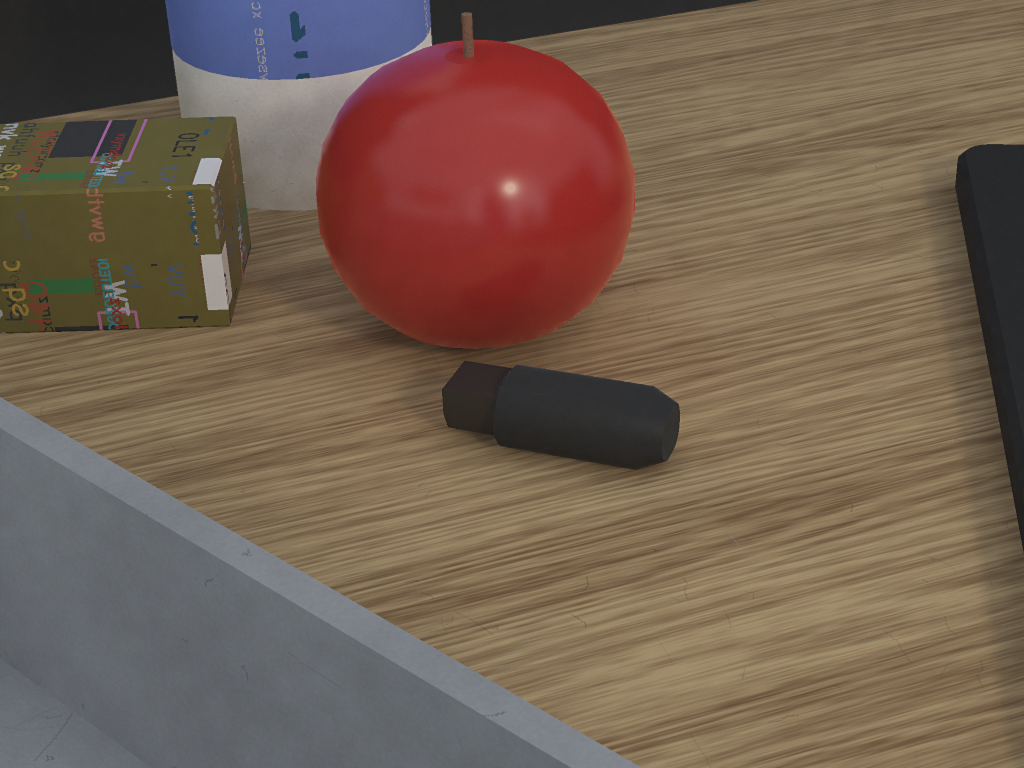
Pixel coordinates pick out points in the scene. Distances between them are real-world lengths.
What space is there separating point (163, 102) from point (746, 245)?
0.21 metres

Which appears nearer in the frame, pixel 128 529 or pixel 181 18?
pixel 128 529

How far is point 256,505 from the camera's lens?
41.4 centimetres

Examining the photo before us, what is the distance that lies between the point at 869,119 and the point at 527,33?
0.19 metres

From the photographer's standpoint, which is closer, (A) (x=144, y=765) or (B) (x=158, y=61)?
(A) (x=144, y=765)

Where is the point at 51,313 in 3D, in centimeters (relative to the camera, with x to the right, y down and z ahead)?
(-11.8, -1.8, 48.2)

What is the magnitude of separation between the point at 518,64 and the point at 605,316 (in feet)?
0.24

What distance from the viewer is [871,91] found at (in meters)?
0.60

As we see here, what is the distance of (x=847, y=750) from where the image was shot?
1.115ft

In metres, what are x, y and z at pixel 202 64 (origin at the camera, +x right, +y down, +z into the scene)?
(-0.087, -0.090, 0.531)

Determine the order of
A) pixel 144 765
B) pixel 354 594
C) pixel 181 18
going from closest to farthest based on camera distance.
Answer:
pixel 144 765 < pixel 354 594 < pixel 181 18

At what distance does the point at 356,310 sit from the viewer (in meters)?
0.49

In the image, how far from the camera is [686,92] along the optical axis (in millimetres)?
610

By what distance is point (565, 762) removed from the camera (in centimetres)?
24.7

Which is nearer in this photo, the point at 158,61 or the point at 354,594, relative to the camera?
the point at 354,594

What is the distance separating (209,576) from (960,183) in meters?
0.30

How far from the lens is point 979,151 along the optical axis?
0.53 meters

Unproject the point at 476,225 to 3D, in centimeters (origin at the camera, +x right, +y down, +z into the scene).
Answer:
(-0.8, -3.6, 42.6)

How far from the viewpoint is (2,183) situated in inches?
18.51

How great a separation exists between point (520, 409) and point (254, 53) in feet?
0.52

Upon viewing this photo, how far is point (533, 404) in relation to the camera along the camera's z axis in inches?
16.49

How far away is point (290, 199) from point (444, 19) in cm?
20.1

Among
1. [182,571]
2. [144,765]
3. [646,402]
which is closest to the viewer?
[182,571]
